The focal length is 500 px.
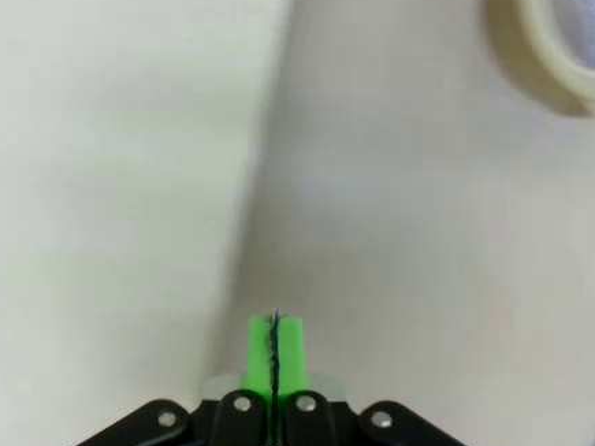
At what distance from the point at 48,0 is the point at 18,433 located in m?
0.192

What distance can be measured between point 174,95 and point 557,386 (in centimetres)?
35.1

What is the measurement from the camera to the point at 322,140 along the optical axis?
0.283 meters

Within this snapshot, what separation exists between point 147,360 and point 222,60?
123 mm

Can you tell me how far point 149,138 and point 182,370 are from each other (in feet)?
0.311

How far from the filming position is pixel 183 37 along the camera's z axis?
0.169 meters

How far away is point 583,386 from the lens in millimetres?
342

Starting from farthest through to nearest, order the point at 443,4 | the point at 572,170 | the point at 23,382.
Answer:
1. the point at 572,170
2. the point at 443,4
3. the point at 23,382

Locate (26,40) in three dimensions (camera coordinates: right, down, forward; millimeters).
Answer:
(-104, -71, 160)

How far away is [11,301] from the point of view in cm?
17.7

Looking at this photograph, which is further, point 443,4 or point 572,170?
point 572,170

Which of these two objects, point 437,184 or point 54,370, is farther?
point 437,184

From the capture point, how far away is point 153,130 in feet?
0.570

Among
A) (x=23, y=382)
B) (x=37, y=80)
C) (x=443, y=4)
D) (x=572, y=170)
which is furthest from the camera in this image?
(x=572, y=170)

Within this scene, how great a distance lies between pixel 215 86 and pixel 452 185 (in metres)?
0.179

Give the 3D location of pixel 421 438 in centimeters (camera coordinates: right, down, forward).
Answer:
(2.8, 4.6, 9.6)

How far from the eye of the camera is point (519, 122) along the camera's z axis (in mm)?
296

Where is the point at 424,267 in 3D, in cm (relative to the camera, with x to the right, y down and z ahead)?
(8.1, 2.8, 30.4)

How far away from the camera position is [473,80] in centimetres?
28.8

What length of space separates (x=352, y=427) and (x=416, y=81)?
0.230 metres

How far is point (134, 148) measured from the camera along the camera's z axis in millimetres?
174

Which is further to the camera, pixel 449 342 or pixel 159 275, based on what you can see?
pixel 449 342

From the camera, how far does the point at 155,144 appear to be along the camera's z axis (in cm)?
17.5
